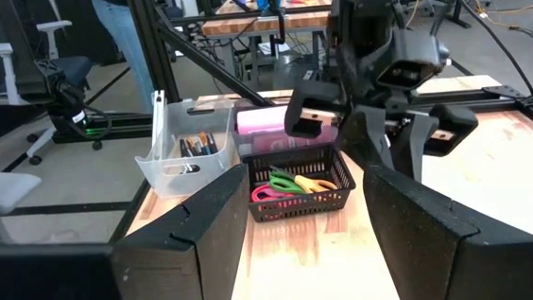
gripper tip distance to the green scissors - 375 mm
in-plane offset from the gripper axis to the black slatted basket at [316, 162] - Right by 42 mm, down by 178 mm
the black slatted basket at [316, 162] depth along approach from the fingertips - 362 mm
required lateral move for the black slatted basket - Right
